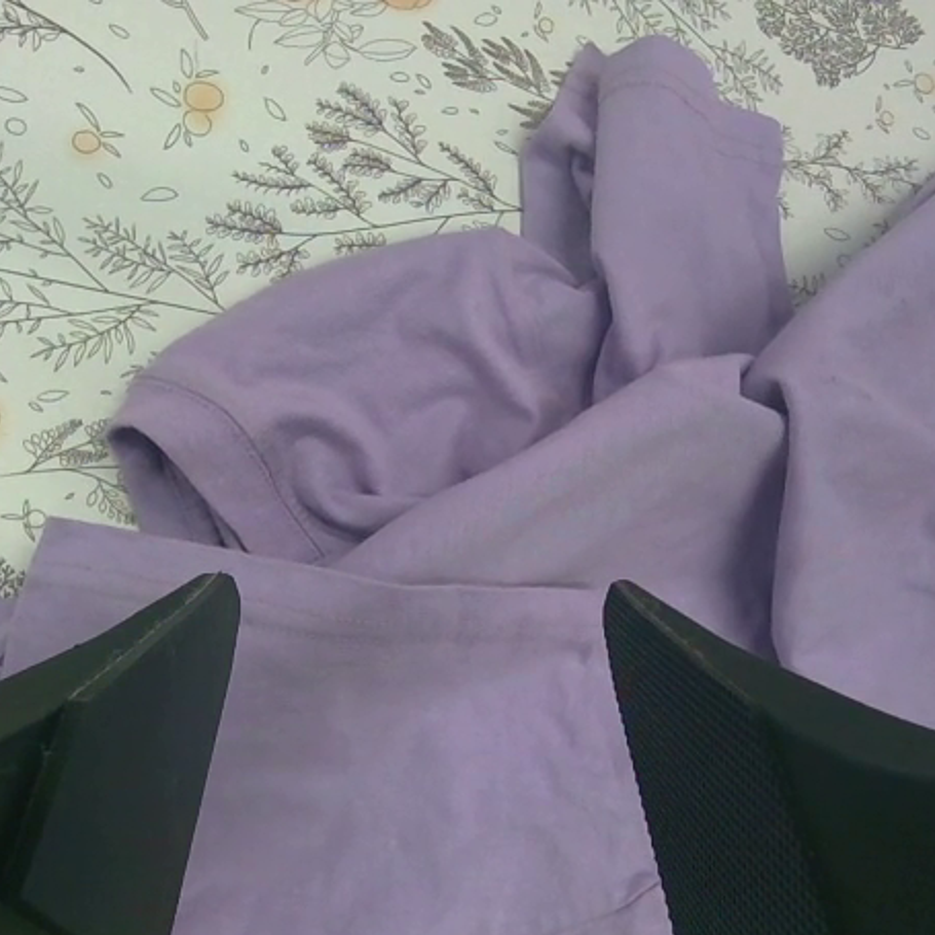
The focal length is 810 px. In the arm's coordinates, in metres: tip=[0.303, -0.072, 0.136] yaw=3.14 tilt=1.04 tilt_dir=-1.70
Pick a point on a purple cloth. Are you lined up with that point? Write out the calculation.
Purple cloth: pixel (440, 436)
Where the gripper would land if lowered straight down: (350, 605)
Gap right in the image ~ 0.032 m
Gap up in the image ~ 0.057 m
Image right, in the arm's axes = (cos(yaw), sin(yaw)) = (cos(3.14), sin(3.14)) = (-1.000, 0.002)
Image up, in the arm's axes = (-sin(yaw), cos(yaw)) = (-0.002, -1.000)
Move = gap right * image right + gap up * image up = 0.032 * (-1.000, 0.002) + 0.057 * (-0.002, -1.000) = (-0.032, -0.057) m
Goal = tip + move = (0.303, -0.072) + (-0.032, -0.057) = (0.271, -0.129) m
Distance to move = sqrt((-0.032)**2 + (-0.057)**2) = 0.065 m
Lined up (within 0.02 m)? 0.065 >= 0.02, so no
